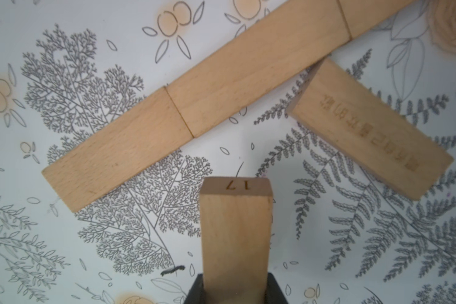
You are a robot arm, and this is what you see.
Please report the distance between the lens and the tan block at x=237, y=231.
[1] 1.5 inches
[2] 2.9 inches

2

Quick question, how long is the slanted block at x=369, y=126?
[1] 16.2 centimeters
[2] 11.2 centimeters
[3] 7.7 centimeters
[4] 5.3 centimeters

3

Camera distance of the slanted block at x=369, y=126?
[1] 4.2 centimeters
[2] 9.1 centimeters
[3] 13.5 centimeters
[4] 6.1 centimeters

2

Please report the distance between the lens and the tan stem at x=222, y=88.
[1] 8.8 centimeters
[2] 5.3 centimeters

1

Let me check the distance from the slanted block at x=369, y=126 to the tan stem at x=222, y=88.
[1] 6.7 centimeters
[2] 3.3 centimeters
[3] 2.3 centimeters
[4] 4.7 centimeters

1

